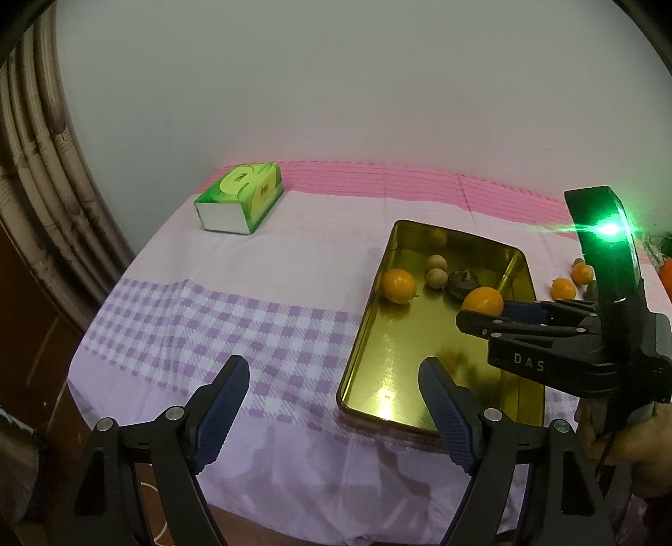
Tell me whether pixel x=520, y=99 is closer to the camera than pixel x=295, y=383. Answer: Nope.
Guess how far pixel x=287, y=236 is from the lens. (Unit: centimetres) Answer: 37.9
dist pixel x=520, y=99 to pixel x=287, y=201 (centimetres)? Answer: 51.8
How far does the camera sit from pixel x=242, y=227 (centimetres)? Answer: 38.1
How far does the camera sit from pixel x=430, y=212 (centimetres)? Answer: 41.2
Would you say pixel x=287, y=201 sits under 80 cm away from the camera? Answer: Yep.
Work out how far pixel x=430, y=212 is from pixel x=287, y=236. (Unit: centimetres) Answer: 23.2
